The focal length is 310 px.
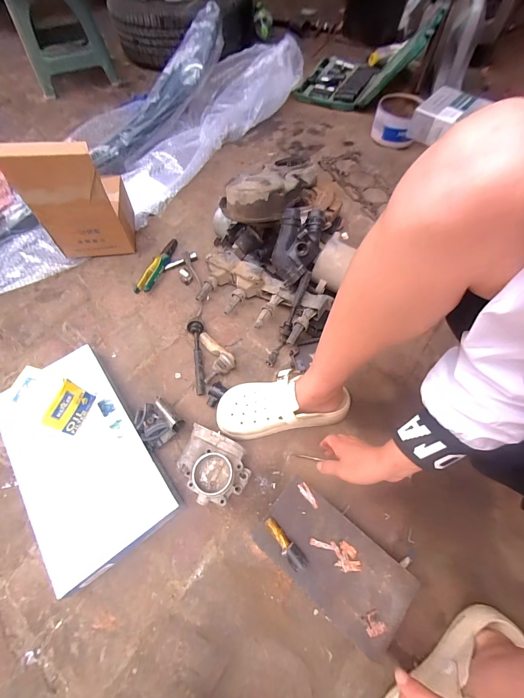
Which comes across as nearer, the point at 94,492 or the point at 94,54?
the point at 94,492

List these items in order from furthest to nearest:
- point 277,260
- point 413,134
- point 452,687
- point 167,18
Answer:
point 167,18, point 413,134, point 277,260, point 452,687

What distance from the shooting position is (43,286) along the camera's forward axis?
0.768m

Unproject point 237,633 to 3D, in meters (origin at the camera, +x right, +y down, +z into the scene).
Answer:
(-0.036, 0.430, 0.466)

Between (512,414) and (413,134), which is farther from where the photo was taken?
(413,134)

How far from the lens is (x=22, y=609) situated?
1.574 ft

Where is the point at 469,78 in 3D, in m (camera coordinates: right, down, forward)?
(0.832, -1.084, 1.236)

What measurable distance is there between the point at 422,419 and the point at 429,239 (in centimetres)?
22.9

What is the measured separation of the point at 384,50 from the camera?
1.238 meters

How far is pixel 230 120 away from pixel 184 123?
0.155 metres

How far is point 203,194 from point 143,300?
15.77 inches

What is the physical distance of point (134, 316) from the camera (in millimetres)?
730

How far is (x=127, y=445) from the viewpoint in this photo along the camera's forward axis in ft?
1.810

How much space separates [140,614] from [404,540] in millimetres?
437

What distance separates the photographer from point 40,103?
1139mm

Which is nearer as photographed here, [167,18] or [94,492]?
[94,492]

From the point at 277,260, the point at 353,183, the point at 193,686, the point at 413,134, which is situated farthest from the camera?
the point at 353,183

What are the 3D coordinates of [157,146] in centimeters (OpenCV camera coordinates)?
(-32.5, -62.8, 95.5)

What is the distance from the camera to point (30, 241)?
765 mm

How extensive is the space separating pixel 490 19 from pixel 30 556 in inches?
84.90

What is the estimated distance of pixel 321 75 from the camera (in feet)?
3.988

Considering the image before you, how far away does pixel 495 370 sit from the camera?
0.306 meters

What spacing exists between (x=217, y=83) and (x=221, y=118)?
160mm
